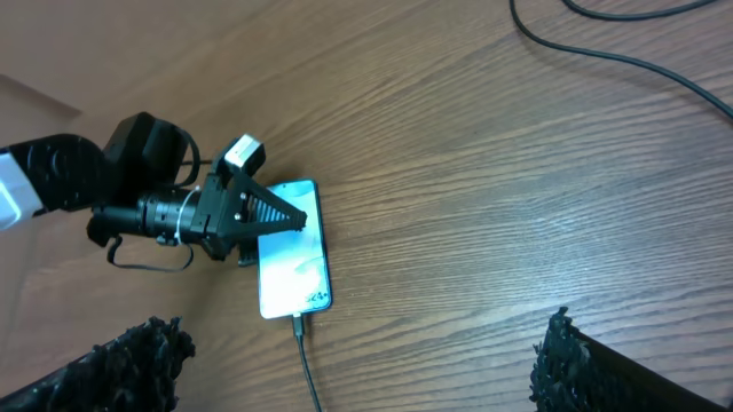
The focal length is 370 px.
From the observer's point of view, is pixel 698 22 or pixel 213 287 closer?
pixel 698 22

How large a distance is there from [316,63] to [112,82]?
0.54 metres

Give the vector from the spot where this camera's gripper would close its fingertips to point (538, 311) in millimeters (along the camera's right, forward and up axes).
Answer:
(147, 214, -55)

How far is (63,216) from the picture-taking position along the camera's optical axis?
2.502 feet

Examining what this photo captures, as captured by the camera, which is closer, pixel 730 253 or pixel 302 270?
pixel 730 253

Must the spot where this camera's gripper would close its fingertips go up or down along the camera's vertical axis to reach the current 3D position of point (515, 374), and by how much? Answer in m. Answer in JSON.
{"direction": "down", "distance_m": 0.105}

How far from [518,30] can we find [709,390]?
13.83 inches

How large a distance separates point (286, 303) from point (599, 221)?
0.31 metres

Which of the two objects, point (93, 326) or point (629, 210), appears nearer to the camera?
point (629, 210)

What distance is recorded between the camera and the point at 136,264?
59.0 centimetres

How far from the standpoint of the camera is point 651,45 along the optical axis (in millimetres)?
328

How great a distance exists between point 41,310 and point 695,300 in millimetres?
954

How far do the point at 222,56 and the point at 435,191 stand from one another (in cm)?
49.3

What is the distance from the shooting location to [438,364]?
33.3 cm

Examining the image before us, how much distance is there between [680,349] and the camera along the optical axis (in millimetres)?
260

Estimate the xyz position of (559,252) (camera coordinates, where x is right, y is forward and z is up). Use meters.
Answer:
(0.167, 0.314, -0.041)

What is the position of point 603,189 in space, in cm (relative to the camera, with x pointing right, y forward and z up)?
(20.4, 31.3, 1.3)

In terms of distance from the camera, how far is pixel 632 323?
277 millimetres

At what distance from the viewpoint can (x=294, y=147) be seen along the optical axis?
1.647ft

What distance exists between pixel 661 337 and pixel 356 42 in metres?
0.46

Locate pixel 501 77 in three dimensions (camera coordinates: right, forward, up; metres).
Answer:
(0.145, 0.388, 0.133)

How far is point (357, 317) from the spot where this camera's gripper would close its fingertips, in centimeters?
30.0

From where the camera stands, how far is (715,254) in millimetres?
267

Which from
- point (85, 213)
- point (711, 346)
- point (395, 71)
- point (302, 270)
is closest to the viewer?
point (711, 346)

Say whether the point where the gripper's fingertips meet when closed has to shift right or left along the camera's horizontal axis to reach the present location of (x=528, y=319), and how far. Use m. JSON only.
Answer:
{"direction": "right", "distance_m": 0.139}

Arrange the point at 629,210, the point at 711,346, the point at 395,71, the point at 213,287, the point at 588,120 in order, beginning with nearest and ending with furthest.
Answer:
the point at 711,346
the point at 629,210
the point at 588,120
the point at 395,71
the point at 213,287

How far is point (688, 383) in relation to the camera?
0.25 meters
